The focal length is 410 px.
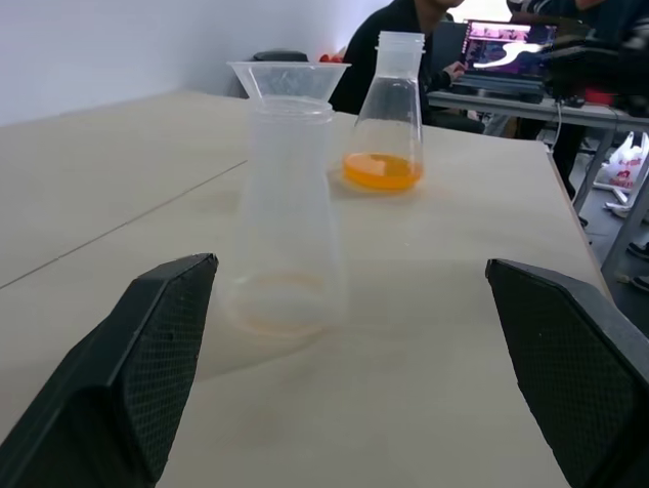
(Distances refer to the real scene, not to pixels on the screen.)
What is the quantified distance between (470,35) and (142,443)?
4.828 ft

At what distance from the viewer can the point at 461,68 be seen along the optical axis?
51.70 inches

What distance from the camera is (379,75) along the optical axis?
1.318 feet

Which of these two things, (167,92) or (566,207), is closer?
(566,207)

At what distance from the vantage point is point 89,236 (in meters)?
0.328

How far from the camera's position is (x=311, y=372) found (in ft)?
0.711

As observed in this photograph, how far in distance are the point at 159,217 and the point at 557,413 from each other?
35.4 cm

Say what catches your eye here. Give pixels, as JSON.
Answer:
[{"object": "laptop", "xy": [503, 42]}, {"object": "see-through funnel", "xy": [288, 79]}]

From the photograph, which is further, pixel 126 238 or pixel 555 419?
pixel 126 238

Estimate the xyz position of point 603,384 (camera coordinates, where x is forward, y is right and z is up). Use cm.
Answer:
(6.2, 4.3, -2.2)

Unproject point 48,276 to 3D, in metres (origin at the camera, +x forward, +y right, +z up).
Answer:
(0.278, -0.193, -0.023)

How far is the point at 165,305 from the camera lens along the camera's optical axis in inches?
2.79

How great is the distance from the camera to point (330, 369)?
22.0 cm

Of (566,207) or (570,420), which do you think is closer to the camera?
(570,420)

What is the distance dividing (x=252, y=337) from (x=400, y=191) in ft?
0.900

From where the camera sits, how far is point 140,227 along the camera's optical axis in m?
0.347

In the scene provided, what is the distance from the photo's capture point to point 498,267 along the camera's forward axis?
9.9 centimetres

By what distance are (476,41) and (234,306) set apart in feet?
4.382
